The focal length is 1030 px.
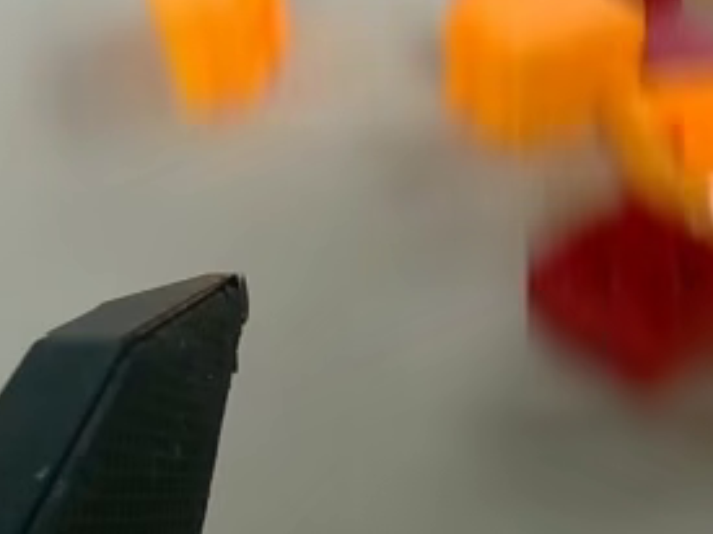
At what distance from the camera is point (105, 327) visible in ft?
0.27

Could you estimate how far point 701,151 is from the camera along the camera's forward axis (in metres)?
0.20

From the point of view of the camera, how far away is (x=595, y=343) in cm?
17.8

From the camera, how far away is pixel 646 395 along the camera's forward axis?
18.4 centimetres

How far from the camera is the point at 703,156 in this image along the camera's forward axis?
0.638 feet

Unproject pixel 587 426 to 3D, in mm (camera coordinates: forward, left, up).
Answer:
(181, -41, -29)

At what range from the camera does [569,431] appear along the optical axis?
0.593 ft

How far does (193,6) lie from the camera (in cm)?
25.6

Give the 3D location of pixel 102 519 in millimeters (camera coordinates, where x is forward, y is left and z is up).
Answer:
(72, 17, -17)

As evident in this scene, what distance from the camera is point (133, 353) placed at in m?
0.08

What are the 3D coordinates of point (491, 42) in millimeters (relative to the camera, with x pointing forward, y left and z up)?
(234, -31, 52)

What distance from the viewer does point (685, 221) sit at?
184mm
